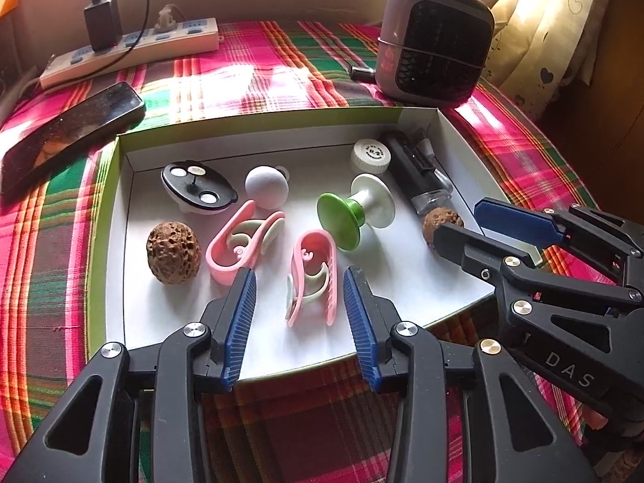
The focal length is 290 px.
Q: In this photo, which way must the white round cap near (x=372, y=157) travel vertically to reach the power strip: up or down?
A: up
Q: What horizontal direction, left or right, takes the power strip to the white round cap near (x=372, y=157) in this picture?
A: right
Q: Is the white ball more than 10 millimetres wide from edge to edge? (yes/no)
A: Yes
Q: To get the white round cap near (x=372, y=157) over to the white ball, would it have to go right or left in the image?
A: left
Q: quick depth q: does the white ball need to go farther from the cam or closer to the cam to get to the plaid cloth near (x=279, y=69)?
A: farther
